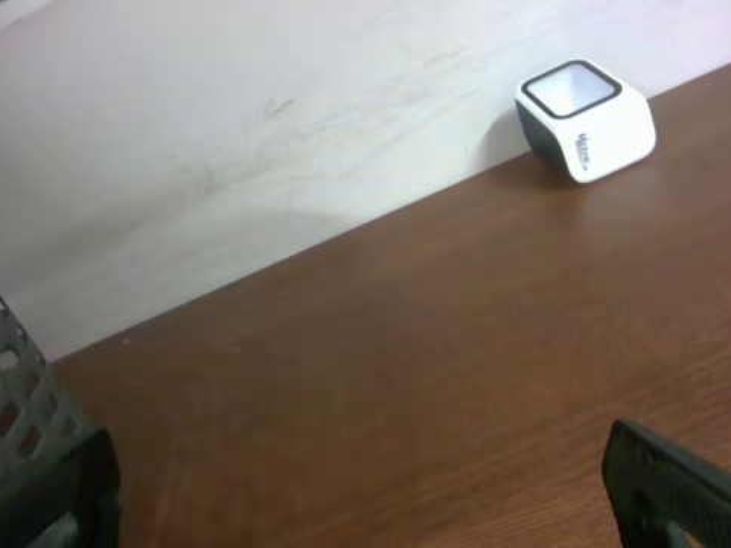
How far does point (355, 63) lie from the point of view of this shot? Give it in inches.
21.6 inches.
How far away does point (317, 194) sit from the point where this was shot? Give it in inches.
24.3 inches.
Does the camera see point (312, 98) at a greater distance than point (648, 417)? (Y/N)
Y.
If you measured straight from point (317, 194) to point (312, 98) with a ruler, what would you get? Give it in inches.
4.5 inches.
